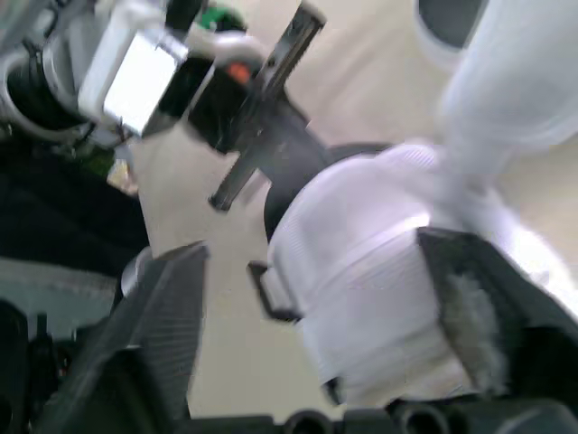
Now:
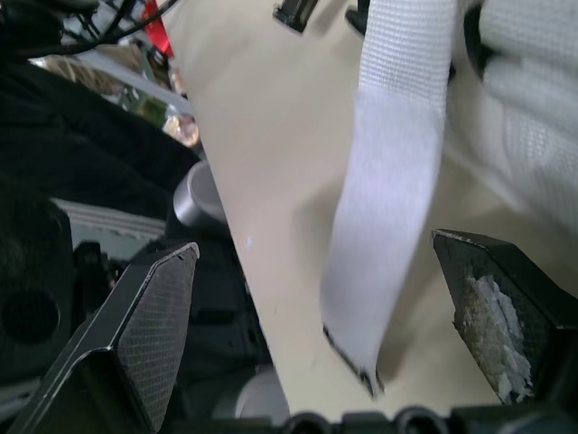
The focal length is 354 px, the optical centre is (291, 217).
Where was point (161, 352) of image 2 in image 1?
on the gripper
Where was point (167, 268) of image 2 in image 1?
on the gripper
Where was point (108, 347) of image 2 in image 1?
on the gripper
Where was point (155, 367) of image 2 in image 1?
on the gripper
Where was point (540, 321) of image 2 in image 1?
on the gripper
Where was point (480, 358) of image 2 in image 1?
on the gripper
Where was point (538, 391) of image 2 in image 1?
on the gripper
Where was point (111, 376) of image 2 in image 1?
on the gripper
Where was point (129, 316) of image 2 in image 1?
on the gripper
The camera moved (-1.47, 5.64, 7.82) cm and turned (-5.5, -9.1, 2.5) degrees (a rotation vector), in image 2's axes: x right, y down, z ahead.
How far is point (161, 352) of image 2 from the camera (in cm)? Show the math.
Match in image 1: it moves with the camera, so can't triangulate
Estimated depth ≈ 7.4 cm
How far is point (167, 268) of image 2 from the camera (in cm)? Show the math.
Match in image 1: it moves with the camera, so can't triangulate
Estimated depth ≈ 8.3 cm
